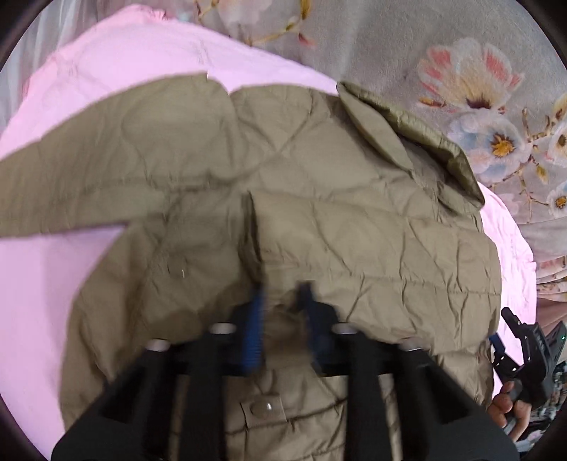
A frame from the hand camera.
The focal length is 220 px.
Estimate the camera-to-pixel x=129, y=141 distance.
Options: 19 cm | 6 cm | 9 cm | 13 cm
13 cm

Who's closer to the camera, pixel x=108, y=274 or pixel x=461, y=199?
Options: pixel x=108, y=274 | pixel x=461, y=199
pixel x=108, y=274

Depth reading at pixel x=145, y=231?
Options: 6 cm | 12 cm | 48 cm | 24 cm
12 cm

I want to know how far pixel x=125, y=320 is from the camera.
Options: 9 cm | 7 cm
9 cm

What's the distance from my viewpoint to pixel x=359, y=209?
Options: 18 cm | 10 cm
18 cm

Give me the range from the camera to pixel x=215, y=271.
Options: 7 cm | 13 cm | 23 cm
13 cm

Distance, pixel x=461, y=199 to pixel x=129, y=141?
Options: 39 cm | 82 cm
39 cm

